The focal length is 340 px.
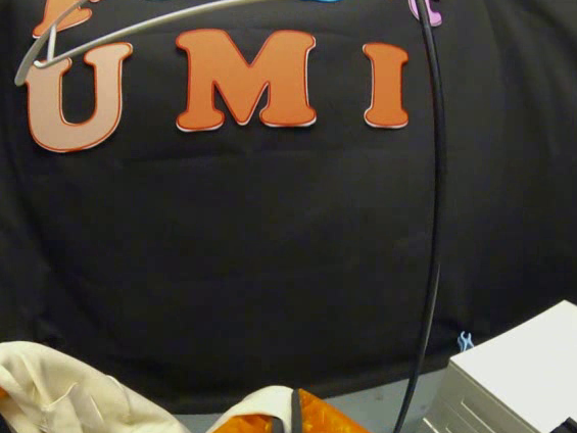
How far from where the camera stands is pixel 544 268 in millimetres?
1150

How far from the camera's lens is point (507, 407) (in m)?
0.387

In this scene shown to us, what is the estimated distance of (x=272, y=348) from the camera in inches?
40.48

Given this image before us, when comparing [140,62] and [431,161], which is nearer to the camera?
[140,62]

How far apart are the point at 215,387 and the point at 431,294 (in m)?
0.885

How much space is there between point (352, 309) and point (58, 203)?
100.5cm

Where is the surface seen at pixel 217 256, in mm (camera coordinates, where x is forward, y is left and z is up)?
(908, 203, -129)

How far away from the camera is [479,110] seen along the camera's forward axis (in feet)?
3.534

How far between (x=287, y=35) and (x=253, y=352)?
45.27 inches

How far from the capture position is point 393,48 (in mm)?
918

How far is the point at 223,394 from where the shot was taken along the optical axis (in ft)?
3.486

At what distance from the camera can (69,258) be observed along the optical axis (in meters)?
0.811

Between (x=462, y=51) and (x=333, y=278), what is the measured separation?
1.112 meters

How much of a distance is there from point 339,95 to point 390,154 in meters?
0.258

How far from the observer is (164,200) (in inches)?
33.14

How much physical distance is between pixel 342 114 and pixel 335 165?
176 millimetres

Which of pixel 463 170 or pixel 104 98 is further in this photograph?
pixel 463 170

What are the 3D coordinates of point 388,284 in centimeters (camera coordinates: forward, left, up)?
(105.8, -34.4, -25.9)

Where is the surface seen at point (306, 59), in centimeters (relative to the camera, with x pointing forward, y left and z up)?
(85.1, -5.6, 51.8)

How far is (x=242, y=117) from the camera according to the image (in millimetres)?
844

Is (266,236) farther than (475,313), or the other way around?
(475,313)
